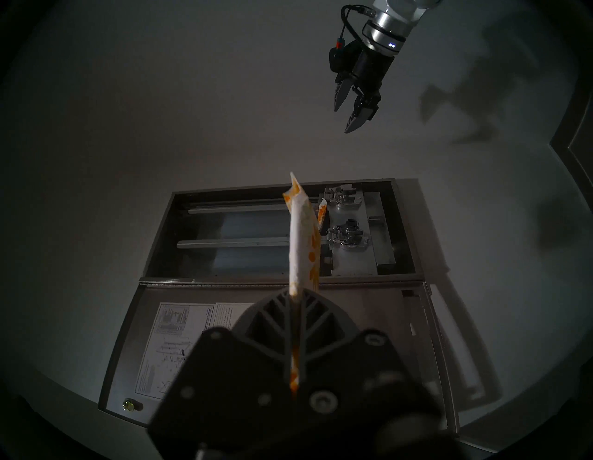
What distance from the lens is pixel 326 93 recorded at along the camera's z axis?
685 millimetres

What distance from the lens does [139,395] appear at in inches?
14.04

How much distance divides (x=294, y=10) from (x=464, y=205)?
0.715 meters

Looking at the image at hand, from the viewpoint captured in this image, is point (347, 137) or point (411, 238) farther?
point (347, 137)

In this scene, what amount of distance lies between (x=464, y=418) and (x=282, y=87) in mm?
965

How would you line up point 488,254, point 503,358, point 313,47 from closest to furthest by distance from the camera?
point 503,358, point 488,254, point 313,47

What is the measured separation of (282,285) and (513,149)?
1.004 metres

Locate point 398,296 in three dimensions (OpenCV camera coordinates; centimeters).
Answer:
(21.3, 13.6, 45.5)

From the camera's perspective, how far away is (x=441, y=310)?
18.23 inches

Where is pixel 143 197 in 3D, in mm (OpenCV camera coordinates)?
(-553, -120, 762)

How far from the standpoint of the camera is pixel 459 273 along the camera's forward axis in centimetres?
50.3

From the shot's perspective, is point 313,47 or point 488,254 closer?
point 488,254

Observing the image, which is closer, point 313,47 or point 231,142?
point 313,47

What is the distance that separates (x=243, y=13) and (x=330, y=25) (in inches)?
9.36

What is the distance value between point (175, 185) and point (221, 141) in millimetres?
236

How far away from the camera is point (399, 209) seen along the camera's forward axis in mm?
553

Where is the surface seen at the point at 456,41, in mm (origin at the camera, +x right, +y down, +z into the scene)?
(477, -561, 515)

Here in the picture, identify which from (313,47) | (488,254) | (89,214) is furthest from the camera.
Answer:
(89,214)

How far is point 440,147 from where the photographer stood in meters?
0.740

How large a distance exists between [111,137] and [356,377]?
113.2 cm

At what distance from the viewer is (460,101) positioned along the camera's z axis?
665 millimetres

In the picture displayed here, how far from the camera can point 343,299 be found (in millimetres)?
463

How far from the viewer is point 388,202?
579 millimetres
